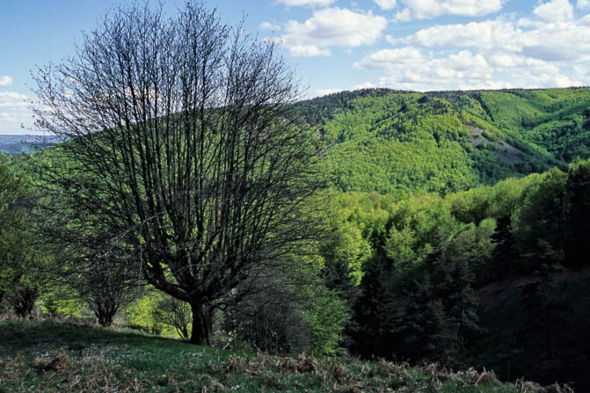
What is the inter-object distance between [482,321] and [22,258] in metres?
46.5

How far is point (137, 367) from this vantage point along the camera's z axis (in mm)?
9624

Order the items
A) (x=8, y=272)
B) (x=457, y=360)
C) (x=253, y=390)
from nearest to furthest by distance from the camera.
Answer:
(x=253, y=390) → (x=8, y=272) → (x=457, y=360)

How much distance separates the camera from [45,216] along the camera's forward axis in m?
12.9

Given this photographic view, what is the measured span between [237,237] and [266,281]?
2672 millimetres

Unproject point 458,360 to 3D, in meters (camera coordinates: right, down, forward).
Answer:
(11.87, 11.98, 32.40)

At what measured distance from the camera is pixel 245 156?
13.5m

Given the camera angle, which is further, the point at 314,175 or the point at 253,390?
the point at 314,175

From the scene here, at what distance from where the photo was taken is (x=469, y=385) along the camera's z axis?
7602mm

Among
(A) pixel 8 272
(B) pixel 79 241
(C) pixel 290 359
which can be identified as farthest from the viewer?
(A) pixel 8 272

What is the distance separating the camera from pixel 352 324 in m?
39.4

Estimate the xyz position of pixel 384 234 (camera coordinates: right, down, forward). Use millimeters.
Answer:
(16182, 6840, 79822)

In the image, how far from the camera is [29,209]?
46.2 ft

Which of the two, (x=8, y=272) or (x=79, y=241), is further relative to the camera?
(x=8, y=272)

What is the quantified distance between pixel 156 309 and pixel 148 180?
85.4ft

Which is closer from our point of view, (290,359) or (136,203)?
(290,359)

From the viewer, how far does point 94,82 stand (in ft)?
42.2

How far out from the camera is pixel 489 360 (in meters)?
41.4

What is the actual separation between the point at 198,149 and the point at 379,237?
6965 centimetres

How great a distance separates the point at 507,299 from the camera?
5313 cm

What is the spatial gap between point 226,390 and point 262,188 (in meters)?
6.85

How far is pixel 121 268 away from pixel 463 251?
55.4m

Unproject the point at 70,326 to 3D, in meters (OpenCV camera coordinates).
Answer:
(-7.70, 4.46, 14.59)
